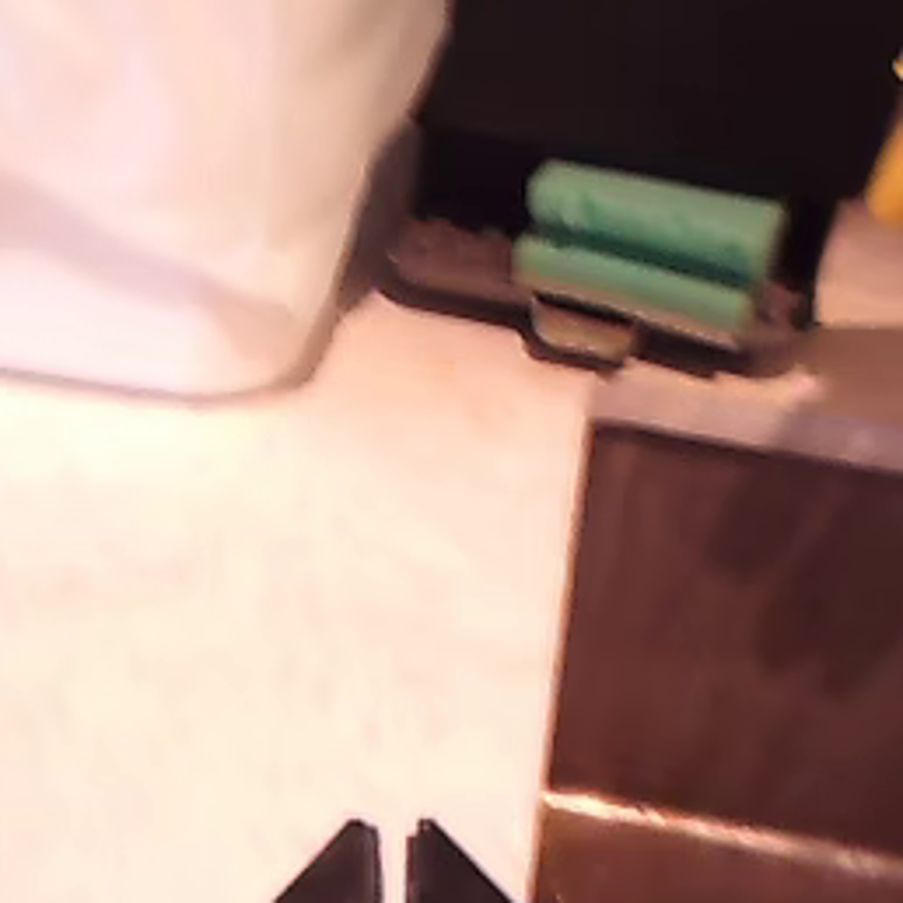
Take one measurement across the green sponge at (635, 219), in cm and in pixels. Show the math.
True span ~ 9.7 cm
Endpoints: (530, 198), (774, 247)
Apparent span = sqrt((774 - 530)**2 + (247 - 198)**2) = 249 px
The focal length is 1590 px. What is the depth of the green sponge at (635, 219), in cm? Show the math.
Distance = focal length * true span / apparent span = 1590 * 9.7 / 249 = 61.9 cm
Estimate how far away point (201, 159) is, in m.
0.499
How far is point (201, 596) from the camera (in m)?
0.465
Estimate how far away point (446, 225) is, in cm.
67.2
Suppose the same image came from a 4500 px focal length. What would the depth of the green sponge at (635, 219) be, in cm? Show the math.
Distance = focal length * true span / apparent span = 4500 * 9.7 / 249 = 175.3 cm
